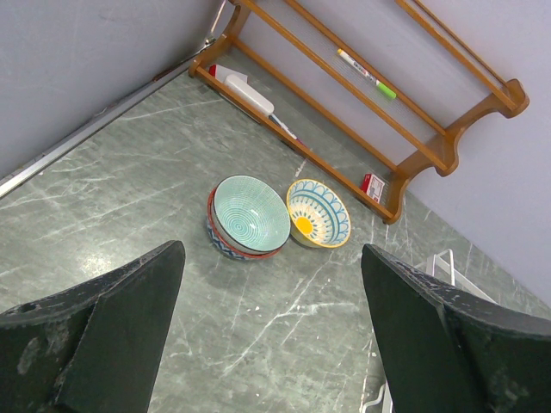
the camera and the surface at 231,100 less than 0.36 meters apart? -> no
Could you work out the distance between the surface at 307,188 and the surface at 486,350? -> 0.498 meters
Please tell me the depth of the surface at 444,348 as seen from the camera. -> 0.076 meters
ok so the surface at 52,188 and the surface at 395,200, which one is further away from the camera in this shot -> the surface at 395,200
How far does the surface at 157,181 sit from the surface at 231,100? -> 0.241 meters
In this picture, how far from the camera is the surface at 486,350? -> 0.061 meters
